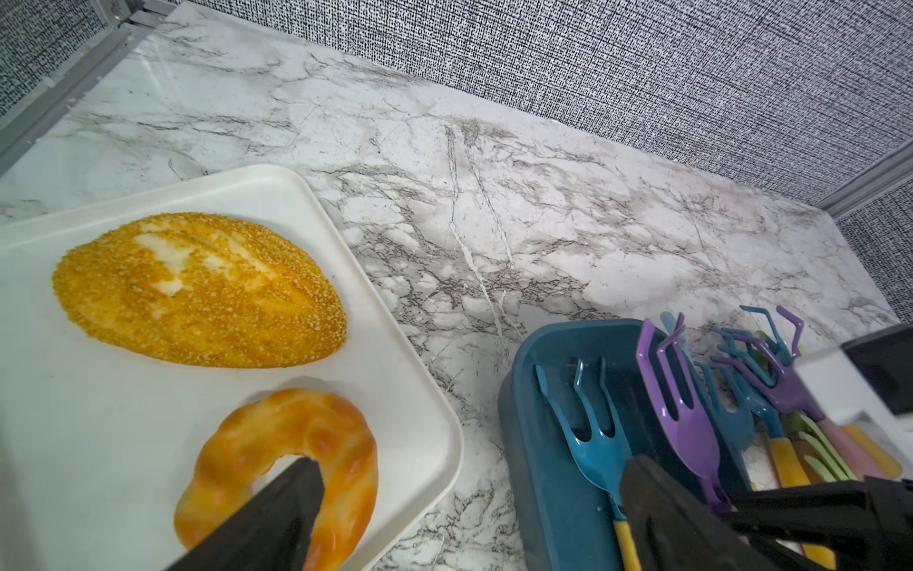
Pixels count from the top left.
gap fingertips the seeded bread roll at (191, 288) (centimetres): 19
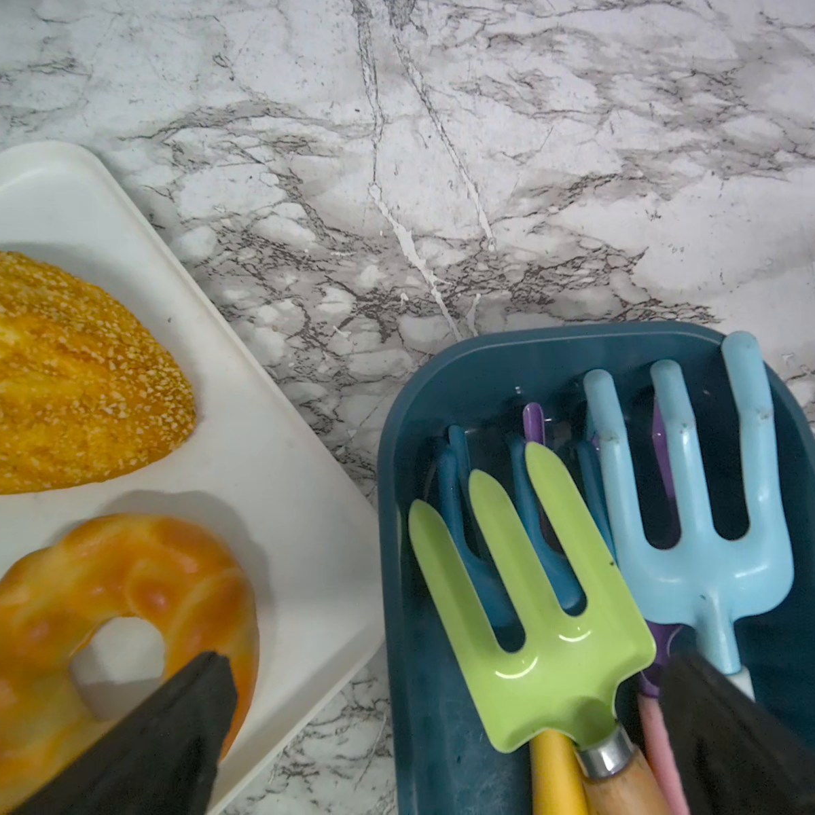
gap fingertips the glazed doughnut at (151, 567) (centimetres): 13
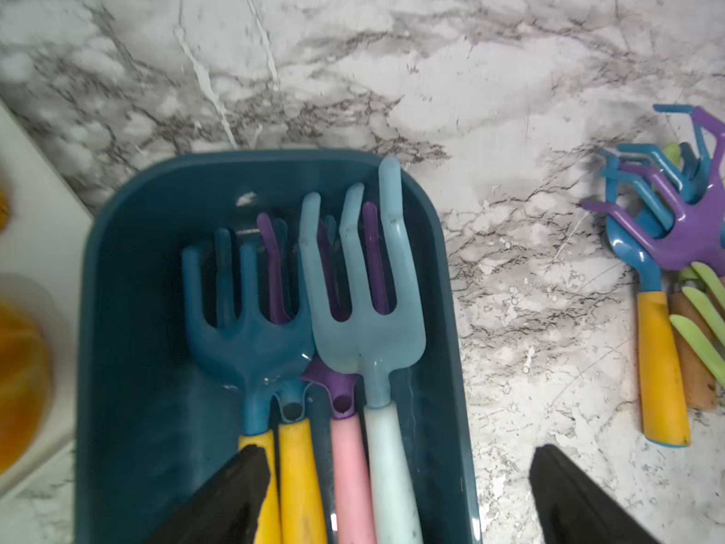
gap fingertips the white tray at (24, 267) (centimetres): 24
